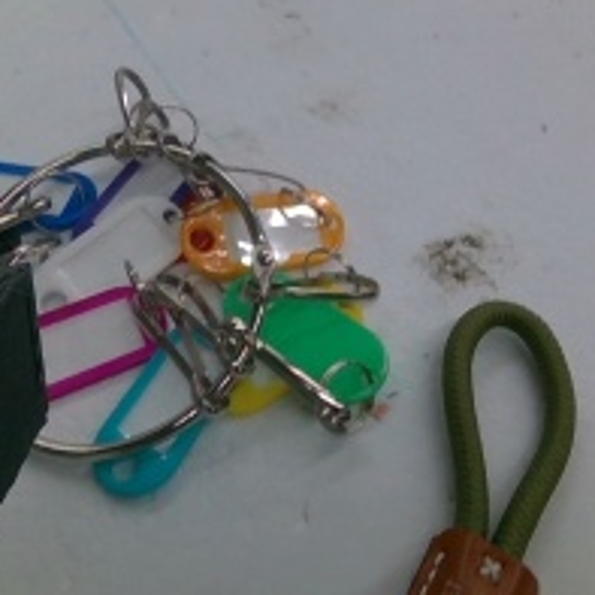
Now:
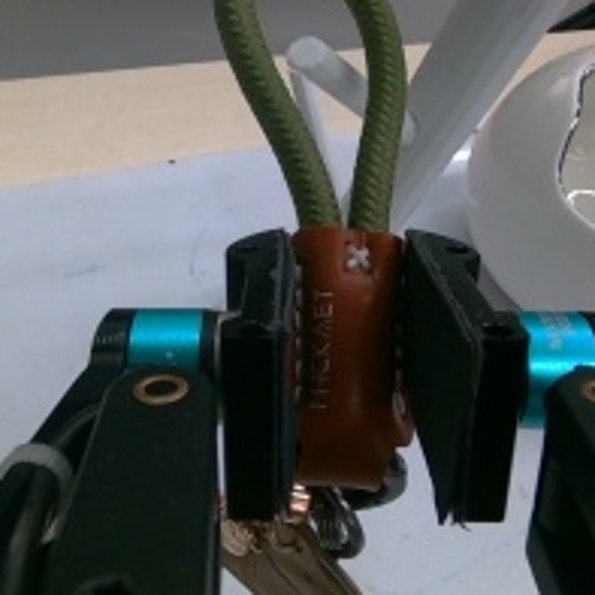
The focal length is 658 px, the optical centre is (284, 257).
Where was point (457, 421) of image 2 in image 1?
on the gripper
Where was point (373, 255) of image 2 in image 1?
out of view
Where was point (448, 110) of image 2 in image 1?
out of view
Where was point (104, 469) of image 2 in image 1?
on the gripper
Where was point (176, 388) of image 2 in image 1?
on the gripper
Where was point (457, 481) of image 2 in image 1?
on the gripper
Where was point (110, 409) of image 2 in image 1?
on the gripper
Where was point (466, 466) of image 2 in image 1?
on the gripper
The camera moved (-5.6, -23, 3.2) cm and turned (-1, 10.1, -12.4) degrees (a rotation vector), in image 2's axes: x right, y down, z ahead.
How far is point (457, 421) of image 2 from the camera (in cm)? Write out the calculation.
Match in image 1: it moves with the camera, so can't triangulate
Depth: about 8.0 cm
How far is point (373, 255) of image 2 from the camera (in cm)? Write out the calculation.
Match in image 1: out of view, so can't triangulate
Depth: about 10.2 cm
